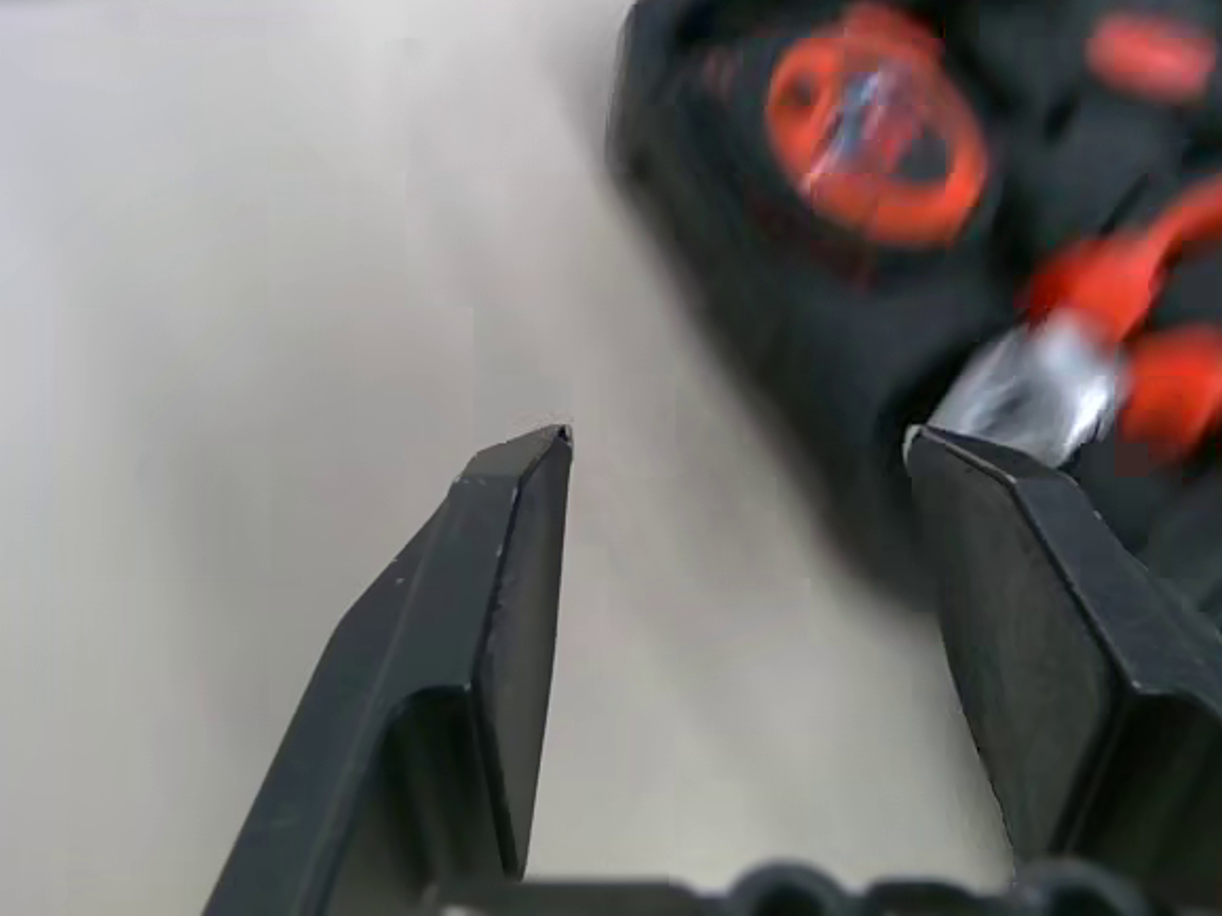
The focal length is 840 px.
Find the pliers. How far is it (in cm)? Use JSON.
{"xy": [1071, 376], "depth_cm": 15.4}
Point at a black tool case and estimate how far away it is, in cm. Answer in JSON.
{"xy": [855, 336], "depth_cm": 15.1}
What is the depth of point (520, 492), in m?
0.077
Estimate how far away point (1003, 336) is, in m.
0.158
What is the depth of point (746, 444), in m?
0.165
